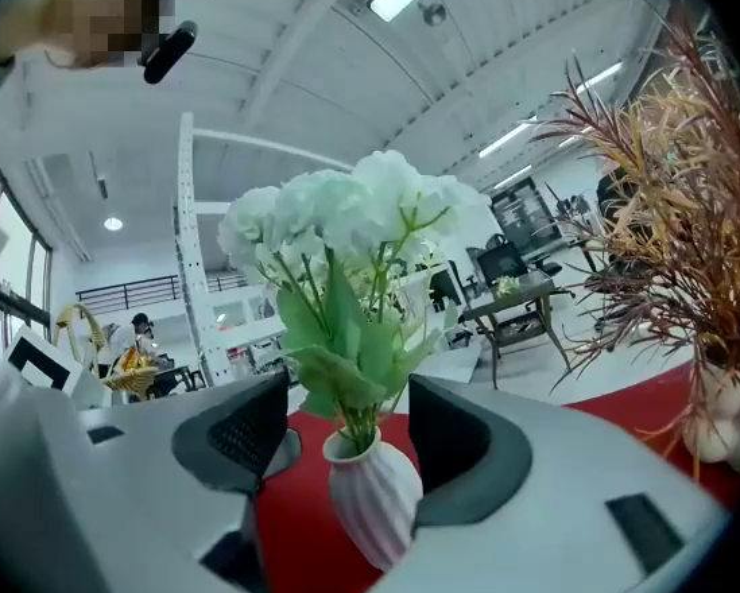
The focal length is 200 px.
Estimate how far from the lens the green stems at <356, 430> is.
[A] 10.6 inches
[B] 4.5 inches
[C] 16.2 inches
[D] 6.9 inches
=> B
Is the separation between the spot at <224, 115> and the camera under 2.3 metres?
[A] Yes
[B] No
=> A
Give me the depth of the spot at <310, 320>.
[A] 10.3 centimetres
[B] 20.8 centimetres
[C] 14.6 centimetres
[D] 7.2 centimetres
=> A
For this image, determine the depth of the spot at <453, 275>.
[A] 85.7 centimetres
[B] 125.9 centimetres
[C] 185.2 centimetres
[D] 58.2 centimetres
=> C
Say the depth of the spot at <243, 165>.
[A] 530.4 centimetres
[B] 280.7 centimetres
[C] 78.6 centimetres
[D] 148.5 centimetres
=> C
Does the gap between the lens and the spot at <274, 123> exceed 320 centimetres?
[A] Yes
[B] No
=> B
